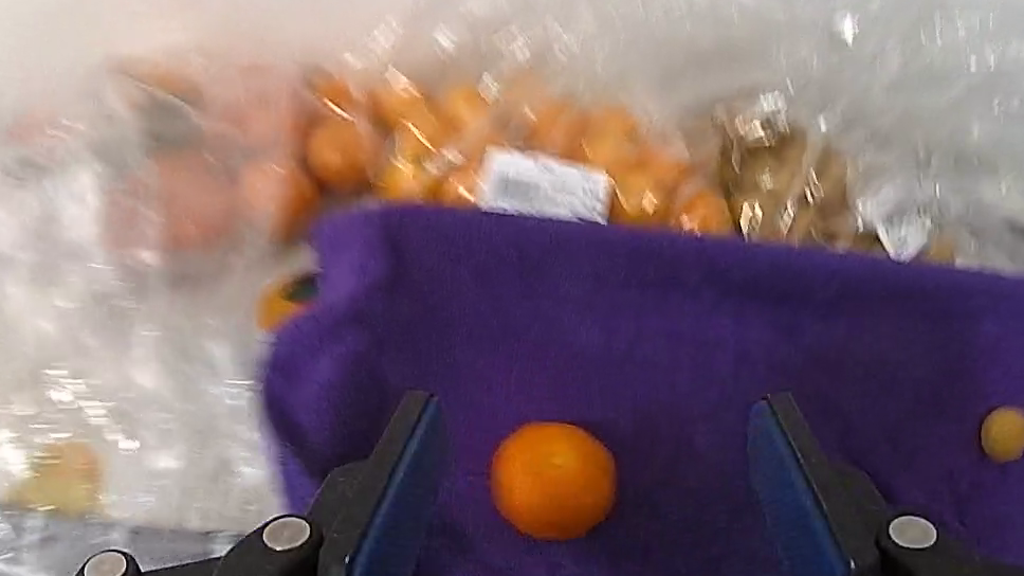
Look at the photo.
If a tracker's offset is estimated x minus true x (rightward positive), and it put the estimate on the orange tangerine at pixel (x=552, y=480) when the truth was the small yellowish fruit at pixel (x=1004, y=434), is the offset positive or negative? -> Negative
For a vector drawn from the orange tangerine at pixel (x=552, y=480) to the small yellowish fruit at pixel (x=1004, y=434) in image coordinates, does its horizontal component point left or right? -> Right
